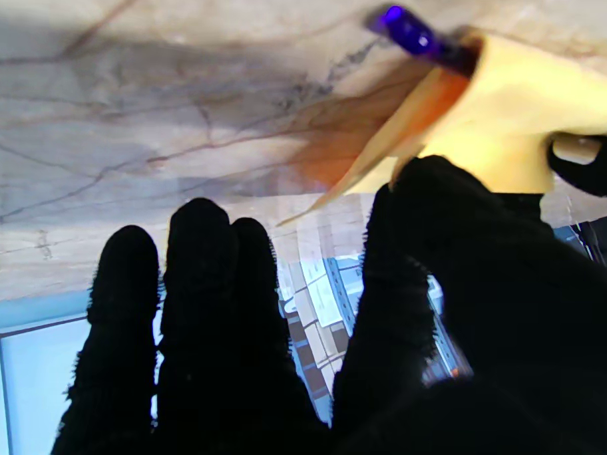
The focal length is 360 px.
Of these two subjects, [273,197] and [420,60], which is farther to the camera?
[273,197]

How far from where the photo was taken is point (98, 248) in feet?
0.666

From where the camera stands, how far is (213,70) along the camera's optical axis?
0.256 ft

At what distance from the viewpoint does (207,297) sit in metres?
0.095

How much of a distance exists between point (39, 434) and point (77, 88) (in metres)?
0.356

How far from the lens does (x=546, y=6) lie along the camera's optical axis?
8.5 cm

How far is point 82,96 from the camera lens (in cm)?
7.5

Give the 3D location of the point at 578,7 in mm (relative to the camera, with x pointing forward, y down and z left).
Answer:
(88, -50, -62)

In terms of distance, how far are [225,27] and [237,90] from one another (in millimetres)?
21

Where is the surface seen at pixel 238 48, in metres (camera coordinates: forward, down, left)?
(0.073, -0.037, 0.014)

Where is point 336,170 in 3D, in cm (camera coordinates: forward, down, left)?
(16.1, -2.5, -1.4)

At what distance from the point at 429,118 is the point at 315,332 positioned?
394 mm

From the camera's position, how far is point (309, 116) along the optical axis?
10.8cm

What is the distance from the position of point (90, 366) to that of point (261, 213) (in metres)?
0.122

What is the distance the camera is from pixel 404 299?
0.118 metres

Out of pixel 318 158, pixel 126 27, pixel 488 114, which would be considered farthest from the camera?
pixel 318 158

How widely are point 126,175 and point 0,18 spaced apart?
0.069 metres

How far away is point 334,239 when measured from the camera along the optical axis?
35.1cm

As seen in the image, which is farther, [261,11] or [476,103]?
[476,103]

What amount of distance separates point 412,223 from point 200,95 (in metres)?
0.058

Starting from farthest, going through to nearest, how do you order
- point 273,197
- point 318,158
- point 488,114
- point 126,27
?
point 273,197 → point 318,158 → point 488,114 → point 126,27

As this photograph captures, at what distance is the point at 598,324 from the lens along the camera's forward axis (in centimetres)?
5.6

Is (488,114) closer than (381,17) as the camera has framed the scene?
No
